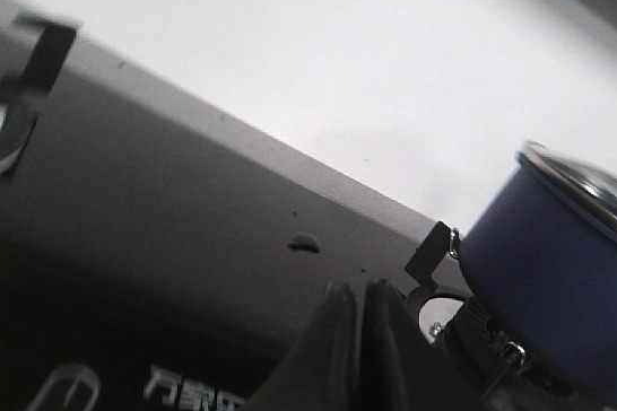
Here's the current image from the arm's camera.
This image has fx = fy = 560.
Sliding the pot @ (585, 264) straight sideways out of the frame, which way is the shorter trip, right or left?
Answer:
Right.
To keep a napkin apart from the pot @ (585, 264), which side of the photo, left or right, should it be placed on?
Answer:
Left.
